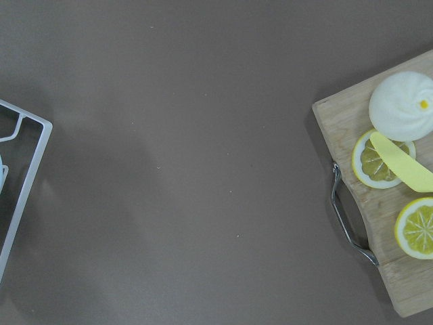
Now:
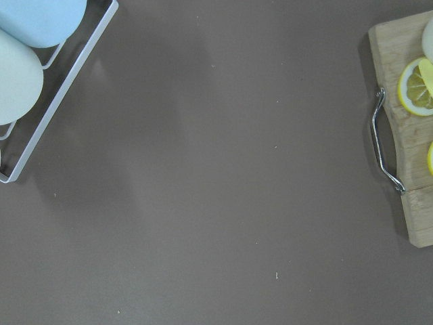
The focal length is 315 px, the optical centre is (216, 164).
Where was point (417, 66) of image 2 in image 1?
[368, 140]
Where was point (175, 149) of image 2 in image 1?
[137, 253]
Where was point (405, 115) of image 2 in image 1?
[365, 190]
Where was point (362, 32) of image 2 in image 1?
[307, 106]
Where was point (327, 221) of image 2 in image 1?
[303, 300]
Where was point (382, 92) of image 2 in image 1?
[337, 168]
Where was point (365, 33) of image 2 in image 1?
[309, 108]
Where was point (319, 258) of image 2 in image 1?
out of view
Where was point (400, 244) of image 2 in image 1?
[384, 312]
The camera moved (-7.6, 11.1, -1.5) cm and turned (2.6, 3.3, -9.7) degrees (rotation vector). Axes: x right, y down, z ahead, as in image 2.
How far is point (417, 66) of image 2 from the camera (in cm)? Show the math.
Same point in image 1: (368, 140)
Lens distortion: small
Without the rotation = (368, 140) rotated by (-2.6, -3.3, 9.7) degrees = (347, 178)
Disparity in y = 178 − 66 = 112 px
Pixels from centre = 178 − 164 = 14 px
Depth = (focal length × move down − pixels from centre × move ahead) ÷ disparity = (315 × 11.1 − 14 × (-1.5)) ÷ 112 = (3496.5 − (-21)) ÷ 112 = 3517.5 ÷ 112 = 31.4 cm
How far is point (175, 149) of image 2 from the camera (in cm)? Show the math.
Same point in image 1: (137, 253)
Lens distortion: small
Without the rotation = (137, 253) rotated by (-2.6, -3.3, 9.7) degrees = (101, 254)
Disparity in y = 254 − 149 = 105 px
Pixels from centre = 254 − 164 = 90 px
Depth = (focal length × move down − pixels from centre × move ahead) ÷ disparity = (315 × 11.1 − 90 × (-1.5)) ÷ 105 = (3496.5 − (-135)) ÷ 105 = 3631.5 ÷ 105 = 34.6 cm
